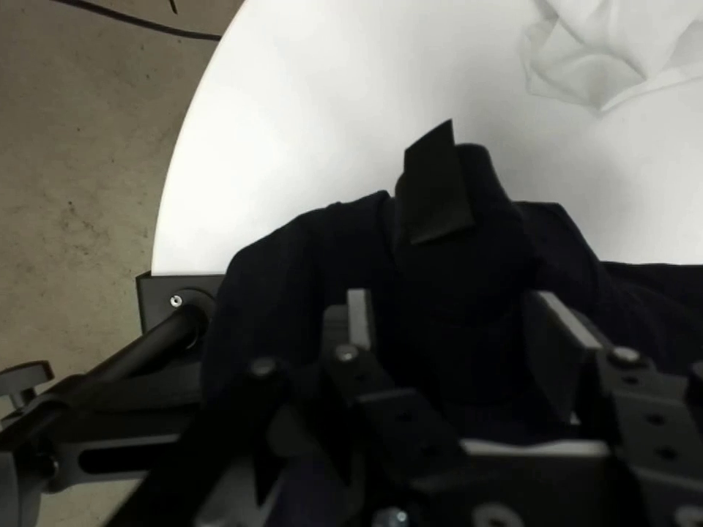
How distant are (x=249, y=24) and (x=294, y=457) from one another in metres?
0.385

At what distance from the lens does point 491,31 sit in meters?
0.398

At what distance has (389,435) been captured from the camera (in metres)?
0.093

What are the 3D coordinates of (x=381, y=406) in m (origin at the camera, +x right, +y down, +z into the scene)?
(0.006, 0.027, 0.100)

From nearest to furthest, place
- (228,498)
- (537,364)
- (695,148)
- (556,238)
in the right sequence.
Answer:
(228,498) < (537,364) < (556,238) < (695,148)

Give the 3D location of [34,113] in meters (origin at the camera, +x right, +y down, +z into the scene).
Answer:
(-0.710, -0.335, 1.199)

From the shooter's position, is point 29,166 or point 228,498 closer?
point 228,498

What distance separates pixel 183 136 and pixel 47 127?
95.4cm

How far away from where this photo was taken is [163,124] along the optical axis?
117.6cm

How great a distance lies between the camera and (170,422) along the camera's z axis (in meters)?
0.218

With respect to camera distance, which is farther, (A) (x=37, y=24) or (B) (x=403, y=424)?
(A) (x=37, y=24)

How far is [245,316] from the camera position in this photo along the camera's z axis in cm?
22.8

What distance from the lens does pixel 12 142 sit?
1217 mm

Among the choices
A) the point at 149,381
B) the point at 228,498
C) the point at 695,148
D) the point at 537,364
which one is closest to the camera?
the point at 228,498

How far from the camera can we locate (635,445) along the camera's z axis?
0.298 ft

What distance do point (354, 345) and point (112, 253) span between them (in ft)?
4.071

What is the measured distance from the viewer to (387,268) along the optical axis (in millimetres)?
199

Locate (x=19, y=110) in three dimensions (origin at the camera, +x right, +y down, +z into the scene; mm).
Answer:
(-744, -344, 1201)

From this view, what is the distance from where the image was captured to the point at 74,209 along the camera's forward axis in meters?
1.228

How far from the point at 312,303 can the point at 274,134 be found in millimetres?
252

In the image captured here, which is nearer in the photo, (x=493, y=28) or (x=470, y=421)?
(x=470, y=421)

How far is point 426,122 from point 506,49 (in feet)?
0.253

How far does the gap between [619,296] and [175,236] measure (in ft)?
1.214
